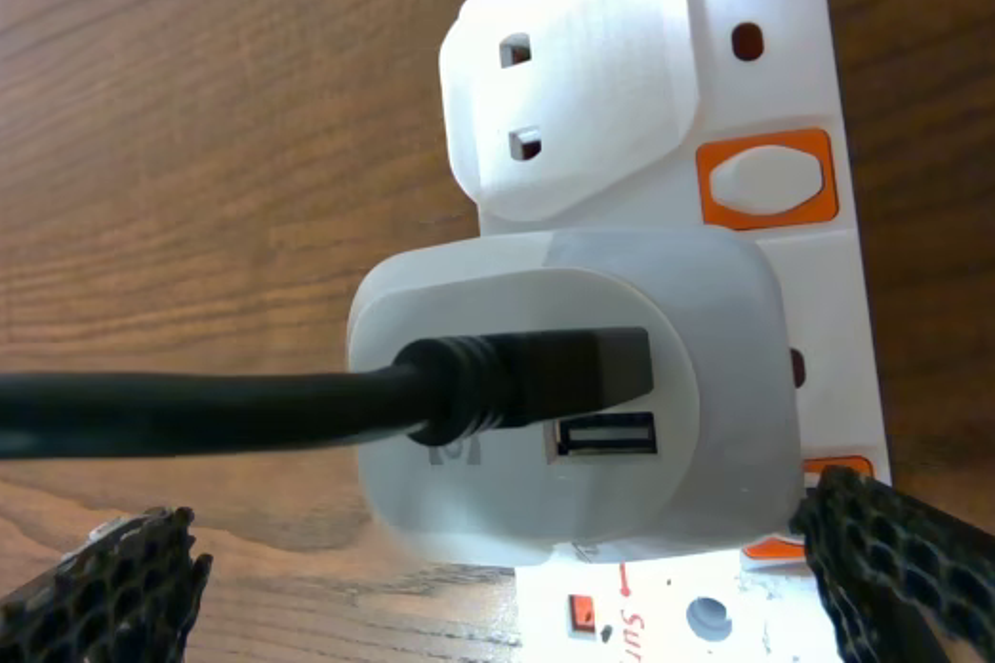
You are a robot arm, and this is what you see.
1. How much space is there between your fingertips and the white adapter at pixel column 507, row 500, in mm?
~14 mm.
